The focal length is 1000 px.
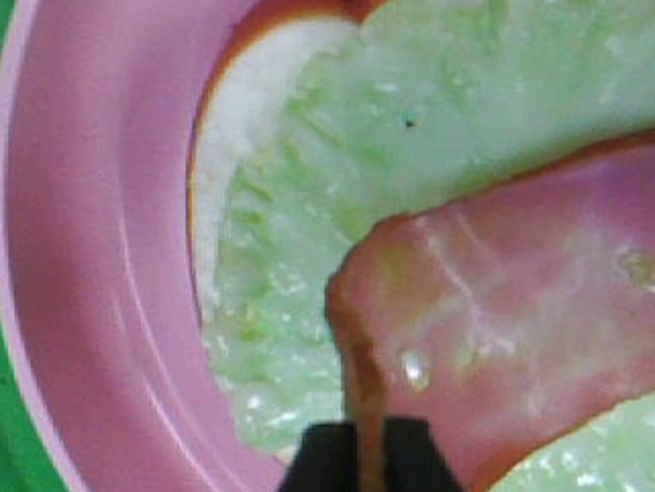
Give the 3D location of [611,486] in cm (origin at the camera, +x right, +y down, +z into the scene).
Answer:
(5.1, 4.3, 17.9)

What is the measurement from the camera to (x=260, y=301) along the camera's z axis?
17.5 centimetres

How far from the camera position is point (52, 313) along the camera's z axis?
0.583ft

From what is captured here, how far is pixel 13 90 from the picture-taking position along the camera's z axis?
16.0 centimetres

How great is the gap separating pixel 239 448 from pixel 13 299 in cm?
5.4

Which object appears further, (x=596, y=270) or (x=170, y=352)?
(x=170, y=352)

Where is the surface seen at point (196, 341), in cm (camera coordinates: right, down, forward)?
(-2.5, 1.8, 19.4)

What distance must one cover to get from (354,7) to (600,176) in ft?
0.156

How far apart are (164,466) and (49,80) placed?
0.076 metres

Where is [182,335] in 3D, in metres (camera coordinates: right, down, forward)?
(-0.028, 0.017, 0.193)

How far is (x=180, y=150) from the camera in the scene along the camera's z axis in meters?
0.182

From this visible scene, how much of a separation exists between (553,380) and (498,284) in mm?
17

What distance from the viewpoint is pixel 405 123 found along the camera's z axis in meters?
0.158

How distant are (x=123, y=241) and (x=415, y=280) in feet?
0.195

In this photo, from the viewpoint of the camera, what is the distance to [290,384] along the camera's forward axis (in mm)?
181

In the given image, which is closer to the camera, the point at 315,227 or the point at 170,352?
the point at 315,227

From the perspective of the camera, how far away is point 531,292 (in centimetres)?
15.3

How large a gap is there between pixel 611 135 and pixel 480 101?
21 mm

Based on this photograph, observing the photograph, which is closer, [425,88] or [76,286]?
[425,88]

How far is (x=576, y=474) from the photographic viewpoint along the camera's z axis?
17.9 centimetres

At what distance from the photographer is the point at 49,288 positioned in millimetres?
177
